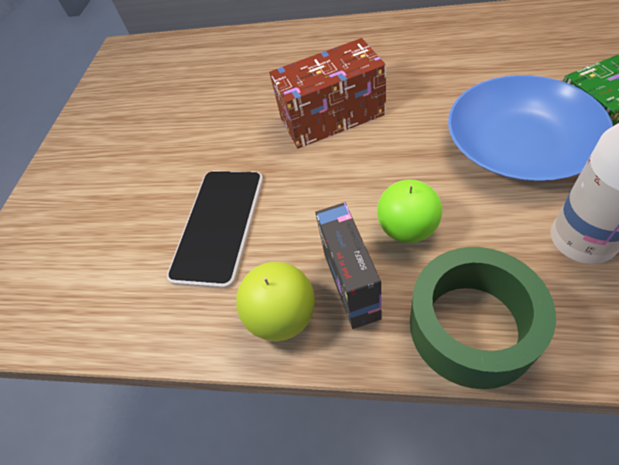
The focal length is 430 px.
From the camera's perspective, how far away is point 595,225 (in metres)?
0.36

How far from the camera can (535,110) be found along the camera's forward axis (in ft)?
1.66

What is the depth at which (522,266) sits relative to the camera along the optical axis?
35.3 cm

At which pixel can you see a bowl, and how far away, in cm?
(528, 127), 49.7 cm

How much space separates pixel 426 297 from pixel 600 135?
28.1 cm

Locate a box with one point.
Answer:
(330,91)

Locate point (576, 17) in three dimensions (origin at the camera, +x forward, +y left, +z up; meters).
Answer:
(0.606, -0.377, 0.304)

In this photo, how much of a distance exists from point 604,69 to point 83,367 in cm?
65.3

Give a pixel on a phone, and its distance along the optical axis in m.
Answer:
[217, 230], 0.472 m

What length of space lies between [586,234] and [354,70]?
0.953ft

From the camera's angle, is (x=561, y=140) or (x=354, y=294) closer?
(x=354, y=294)

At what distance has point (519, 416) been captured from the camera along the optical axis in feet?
3.37

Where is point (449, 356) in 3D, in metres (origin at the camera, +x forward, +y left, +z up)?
(0.322, -0.105, -0.093)

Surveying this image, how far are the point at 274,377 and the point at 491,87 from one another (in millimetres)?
414

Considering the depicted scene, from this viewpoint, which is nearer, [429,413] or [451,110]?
[451,110]

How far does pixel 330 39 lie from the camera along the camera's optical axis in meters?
0.66

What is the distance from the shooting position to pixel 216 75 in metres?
0.65

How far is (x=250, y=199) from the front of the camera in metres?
0.49

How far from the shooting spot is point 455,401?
36.1 cm
